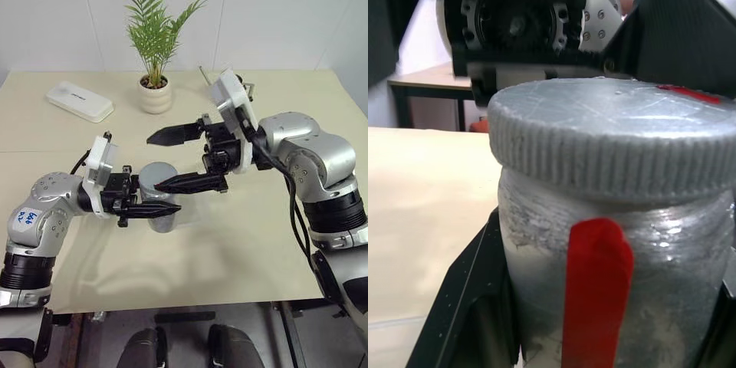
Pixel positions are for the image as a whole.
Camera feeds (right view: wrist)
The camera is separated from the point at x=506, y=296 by 2.4 in.
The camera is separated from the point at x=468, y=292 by 2.4 in.
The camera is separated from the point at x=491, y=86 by 5.2 in.
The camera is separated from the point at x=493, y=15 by 4.6 in.
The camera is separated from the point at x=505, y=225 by 2.5 in.
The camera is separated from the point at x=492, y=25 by 4.7 in.
